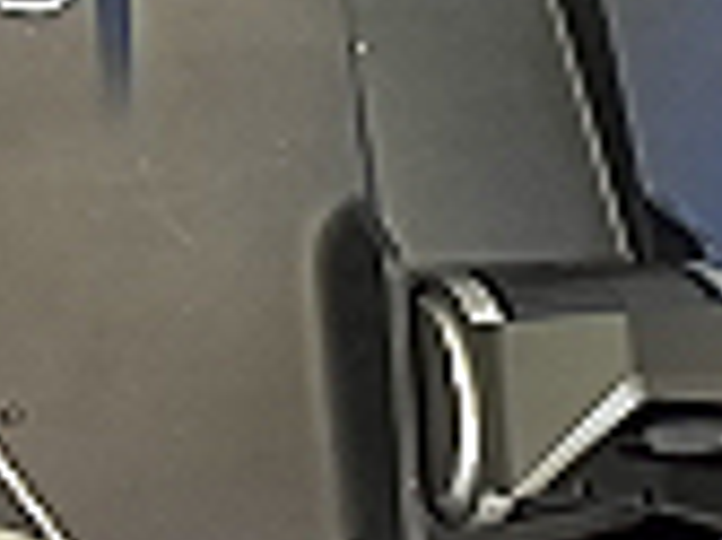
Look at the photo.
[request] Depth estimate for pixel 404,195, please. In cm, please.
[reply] 49.5 cm
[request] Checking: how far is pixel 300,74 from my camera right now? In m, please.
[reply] 0.464 m
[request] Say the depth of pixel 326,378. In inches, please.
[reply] 16.6 in
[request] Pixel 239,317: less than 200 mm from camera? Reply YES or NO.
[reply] NO
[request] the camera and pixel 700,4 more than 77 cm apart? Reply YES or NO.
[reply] NO
